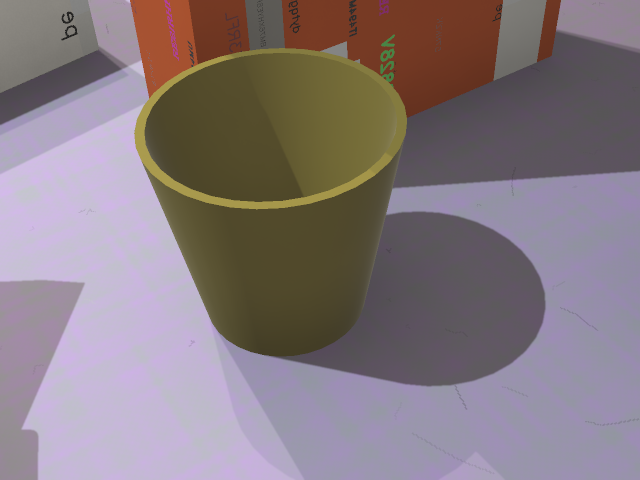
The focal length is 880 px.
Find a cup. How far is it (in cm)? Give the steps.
Pixel: (276, 153)
Edge pixels: (238, 53), (355, 322)
Apparent span = √((355 - 238)² + (322 - 53)²) = 293 px
Real span ≈ 9.9 cm
Depth = focal length · real span / apparent span = 880 · 9.9 / 293 = 29.7 cm
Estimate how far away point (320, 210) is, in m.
0.241
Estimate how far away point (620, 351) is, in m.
0.295
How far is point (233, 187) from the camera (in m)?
0.316
